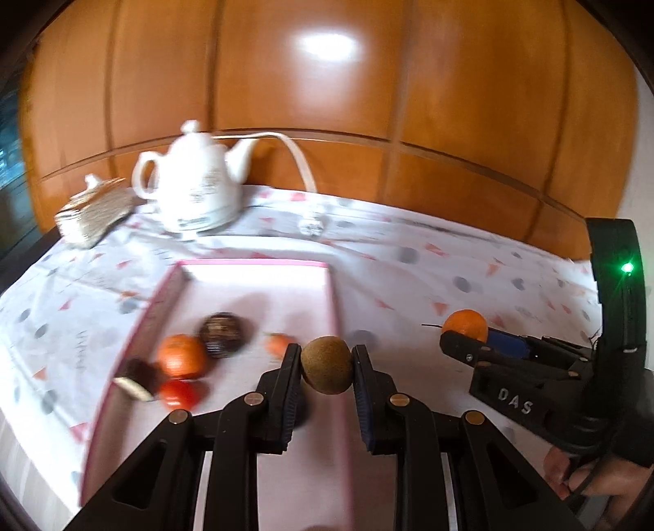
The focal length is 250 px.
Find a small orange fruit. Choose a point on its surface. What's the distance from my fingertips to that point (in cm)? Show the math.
Where the fingertips would meet: pixel (324, 349), depth ≈ 13.1 cm
Small orange fruit: pixel (278, 343), depth ≈ 20.7 cm
Forward = object depth - fingertip depth = 20.7 - 13.1 = 7.6 cm
Right of the fingertips ≈ -3.9 cm
Down from the fingertips ≈ 1.5 cm
Total distance = sqrt(forward^2 + right^2 + down^2) = sqrt(7.6^2 + (-3.9)^2 + 1.5^2) = 8.7 cm
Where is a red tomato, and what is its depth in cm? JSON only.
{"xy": [176, 394], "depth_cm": 15.1}
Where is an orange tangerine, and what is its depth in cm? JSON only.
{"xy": [182, 355], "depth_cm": 17.0}
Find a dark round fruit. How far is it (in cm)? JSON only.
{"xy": [220, 334], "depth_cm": 20.1}
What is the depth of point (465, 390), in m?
0.20
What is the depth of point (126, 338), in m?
0.21
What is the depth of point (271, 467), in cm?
14.0
